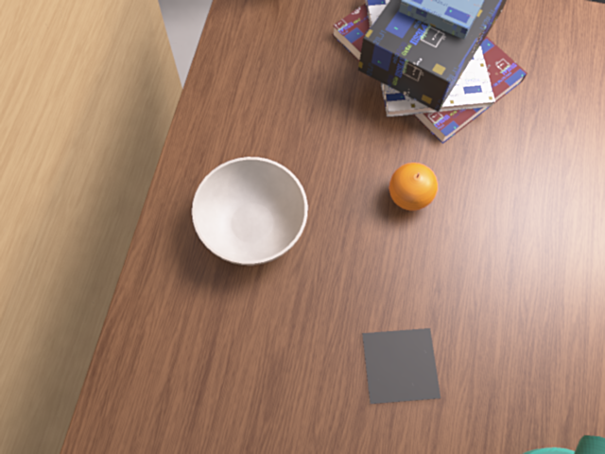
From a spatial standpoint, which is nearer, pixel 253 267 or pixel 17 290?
pixel 253 267

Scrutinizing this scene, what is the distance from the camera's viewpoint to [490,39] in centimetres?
93.1

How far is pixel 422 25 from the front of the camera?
81.2cm

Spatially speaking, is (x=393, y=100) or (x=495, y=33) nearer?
(x=393, y=100)

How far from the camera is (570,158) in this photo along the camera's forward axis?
0.864 metres

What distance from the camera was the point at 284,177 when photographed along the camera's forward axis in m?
0.807

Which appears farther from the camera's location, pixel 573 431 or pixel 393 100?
pixel 393 100

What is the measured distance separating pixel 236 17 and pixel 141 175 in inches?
19.04

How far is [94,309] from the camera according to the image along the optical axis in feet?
3.957

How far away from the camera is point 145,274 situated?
2.614 ft

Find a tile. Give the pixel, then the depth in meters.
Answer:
(401, 366), 0.759 meters

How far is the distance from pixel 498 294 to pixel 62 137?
0.640m

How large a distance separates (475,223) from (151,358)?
43.4 centimetres

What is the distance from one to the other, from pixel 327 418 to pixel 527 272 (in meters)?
0.307

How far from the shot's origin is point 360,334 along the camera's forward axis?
774 mm

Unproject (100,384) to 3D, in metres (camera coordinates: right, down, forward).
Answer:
(-0.234, 0.182, 0.749)

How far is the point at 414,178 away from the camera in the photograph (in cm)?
78.8

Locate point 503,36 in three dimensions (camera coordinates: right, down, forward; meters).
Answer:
(0.290, -0.275, 0.933)
